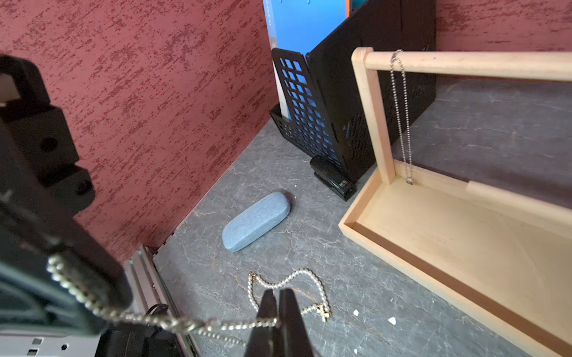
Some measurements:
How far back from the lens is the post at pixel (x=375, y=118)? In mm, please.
335

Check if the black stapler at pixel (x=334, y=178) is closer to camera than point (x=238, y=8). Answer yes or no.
Yes

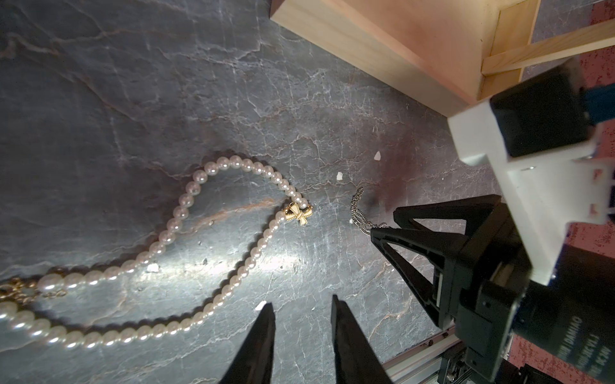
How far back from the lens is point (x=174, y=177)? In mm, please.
123

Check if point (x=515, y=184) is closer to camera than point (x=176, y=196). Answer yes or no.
Yes

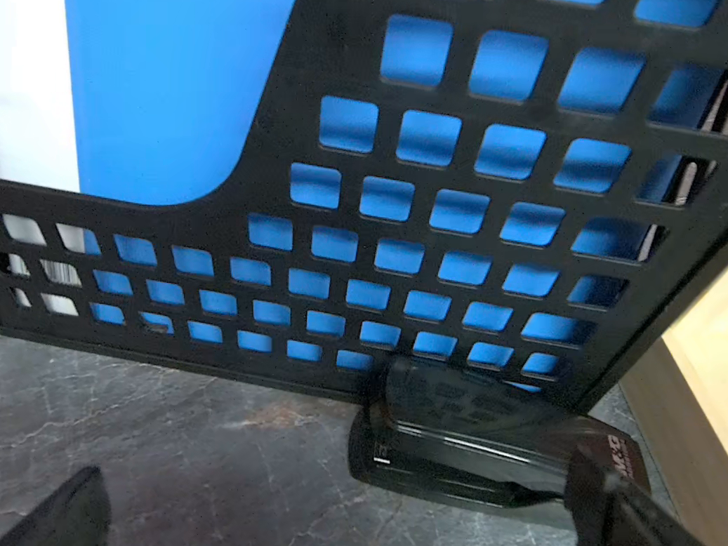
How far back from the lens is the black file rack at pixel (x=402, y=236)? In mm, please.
141

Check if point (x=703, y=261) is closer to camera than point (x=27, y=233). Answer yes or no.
Yes

